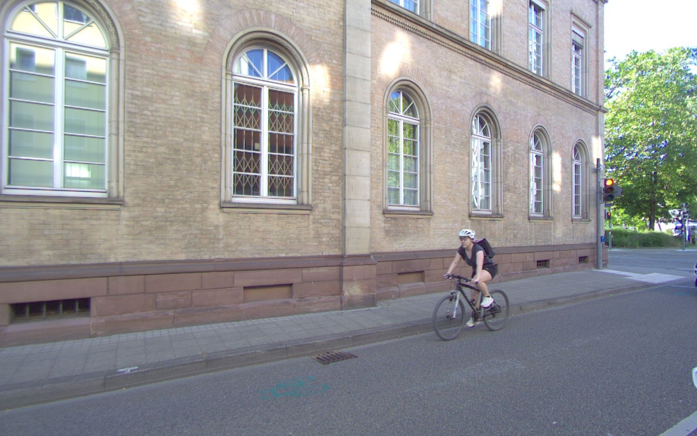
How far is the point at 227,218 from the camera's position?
5979 mm

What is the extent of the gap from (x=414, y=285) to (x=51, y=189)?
21.6 ft

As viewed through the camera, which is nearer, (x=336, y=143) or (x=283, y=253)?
(x=283, y=253)

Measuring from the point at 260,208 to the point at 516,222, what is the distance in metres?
8.13

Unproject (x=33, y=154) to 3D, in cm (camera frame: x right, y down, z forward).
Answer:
(-455, -88, 542)

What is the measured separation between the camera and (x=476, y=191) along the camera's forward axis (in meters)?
10.4

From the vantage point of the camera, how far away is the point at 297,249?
6534 mm

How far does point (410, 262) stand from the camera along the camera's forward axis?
8312 mm

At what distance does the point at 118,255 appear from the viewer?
5259 millimetres

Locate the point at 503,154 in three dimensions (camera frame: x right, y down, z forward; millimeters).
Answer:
(4433, -1738, 10766)

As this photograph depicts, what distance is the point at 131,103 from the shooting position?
5348 millimetres

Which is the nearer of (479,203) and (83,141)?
(83,141)

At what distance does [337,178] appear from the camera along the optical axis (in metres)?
6.98

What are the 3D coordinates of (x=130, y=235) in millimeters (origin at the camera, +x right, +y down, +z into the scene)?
(-3095, 238, 5341)

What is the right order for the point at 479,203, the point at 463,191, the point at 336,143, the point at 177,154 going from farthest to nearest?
the point at 479,203 → the point at 463,191 → the point at 336,143 → the point at 177,154

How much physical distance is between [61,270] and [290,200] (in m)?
3.42

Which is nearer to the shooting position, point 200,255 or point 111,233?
point 111,233

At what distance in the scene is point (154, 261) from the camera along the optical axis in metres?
5.46

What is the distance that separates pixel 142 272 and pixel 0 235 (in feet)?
5.40

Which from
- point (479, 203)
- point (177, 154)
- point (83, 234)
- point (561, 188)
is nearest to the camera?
point (83, 234)

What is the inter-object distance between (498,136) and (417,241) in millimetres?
4323

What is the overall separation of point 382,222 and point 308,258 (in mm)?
2007

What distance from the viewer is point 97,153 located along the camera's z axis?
18.9 ft
